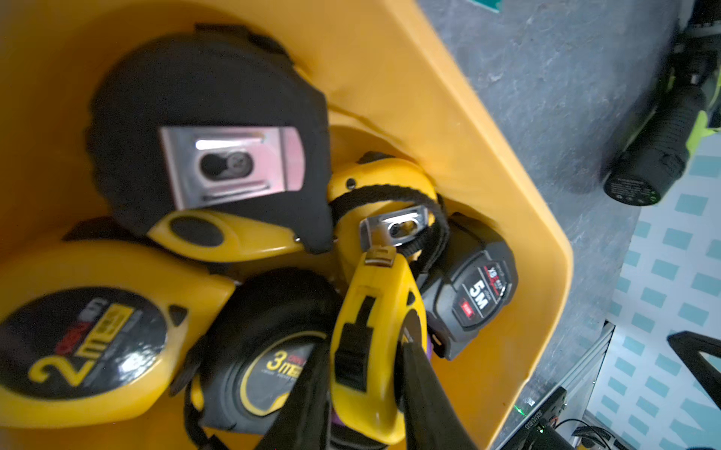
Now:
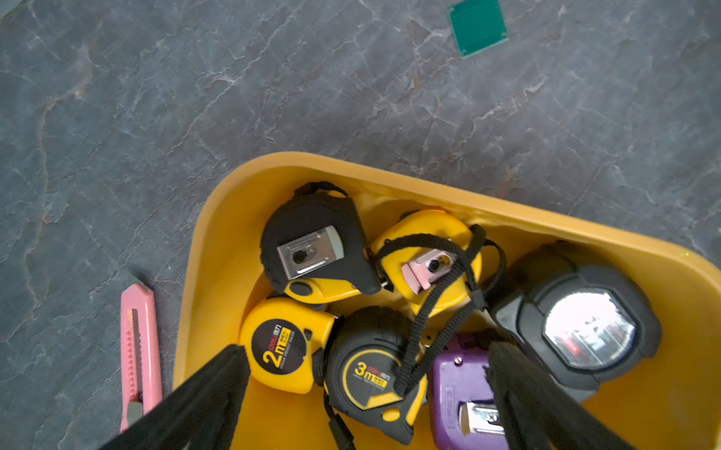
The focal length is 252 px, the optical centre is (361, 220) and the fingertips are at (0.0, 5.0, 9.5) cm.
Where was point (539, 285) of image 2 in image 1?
[455, 265]
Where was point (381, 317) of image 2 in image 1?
[310, 286]
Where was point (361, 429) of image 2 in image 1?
[249, 442]
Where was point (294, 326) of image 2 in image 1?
[145, 300]
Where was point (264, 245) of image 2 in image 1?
[110, 107]
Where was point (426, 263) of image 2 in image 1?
[389, 225]
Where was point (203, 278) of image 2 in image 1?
out of view
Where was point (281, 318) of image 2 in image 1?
[115, 286]
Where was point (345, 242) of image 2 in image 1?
[308, 165]
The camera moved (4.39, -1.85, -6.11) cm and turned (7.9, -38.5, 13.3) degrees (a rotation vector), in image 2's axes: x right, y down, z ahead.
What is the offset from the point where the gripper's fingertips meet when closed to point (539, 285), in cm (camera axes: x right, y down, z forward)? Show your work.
In image 1: (455, 265)
Lens distortion: small
Without the rotation = (455, 265) rotated by (-7.9, 38.5, -13.3) degrees = (822, 283)
Parallax in x = 822 - 539 = 283 px
Pixels from centre = 822 - 361 = 461 px
Depth = (focal length * move right - pixels from centre * move ahead) / parallax = (252 * 4.39 - 461 * (-6.11)) / 283 = (1106.28 - (-2816.71)) / 283 = 3922.99 / 283 = 13.9 cm
Right of the camera: about 9.8 cm
Down from the camera: about 3.4 cm
Offset = (right, down, depth) - fingertips = (9.8, 3.4, 13.9) - (0.0, 5.0, 9.5) = (9.8, -1.6, 4.4) cm
Between the fingers? no
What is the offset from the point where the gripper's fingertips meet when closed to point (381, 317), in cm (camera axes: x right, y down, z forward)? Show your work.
In image 1: (310, 286)
Lens distortion: small
Without the rotation = (310, 286) rotated by (-7.9, 38.5, -13.3) degrees = (517, 326)
Parallax in x = 517 - 381 = 136 px
Pixels from centre = 517 - 361 = 156 px
Depth = (focal length * move right - pixels from centre * move ahead) / parallax = (252 * 4.39 - 156 * (-6.11)) / 136 = (1106.28 - (-953.16)) / 136 = 2059.44 / 136 = 15.1 cm
Right of the camera: about 1.2 cm
Down from the camera: about 5.5 cm
Offset = (right, down, depth) - fingertips = (1.2, 5.5, 15.1) - (0.0, 5.0, 9.5) = (1.2, 0.5, 5.6) cm
Between the fingers? no
